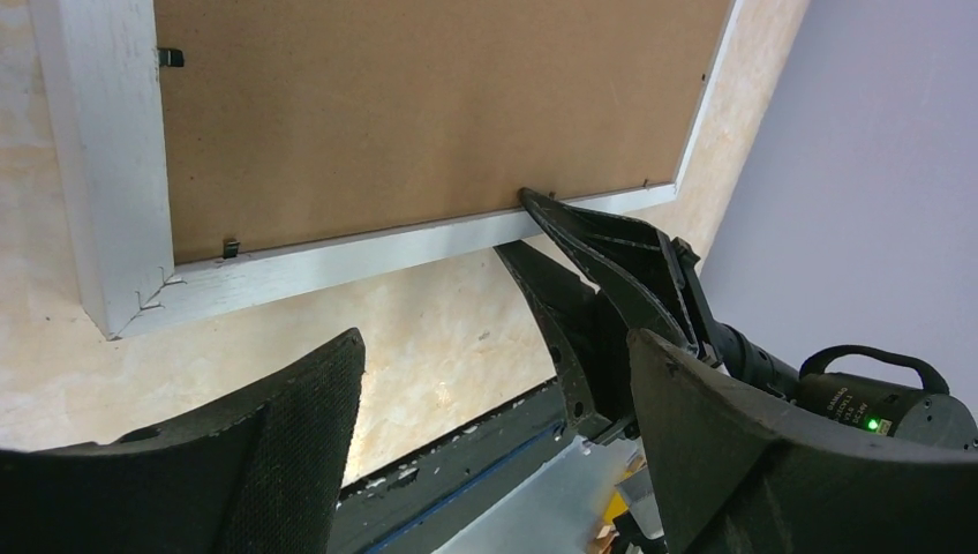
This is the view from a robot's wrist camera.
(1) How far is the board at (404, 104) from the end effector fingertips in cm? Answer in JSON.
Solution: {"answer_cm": 10}
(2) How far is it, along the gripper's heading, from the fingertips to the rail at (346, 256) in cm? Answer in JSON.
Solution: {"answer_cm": 5}
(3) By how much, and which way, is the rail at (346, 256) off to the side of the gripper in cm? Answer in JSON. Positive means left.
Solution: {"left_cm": 6}
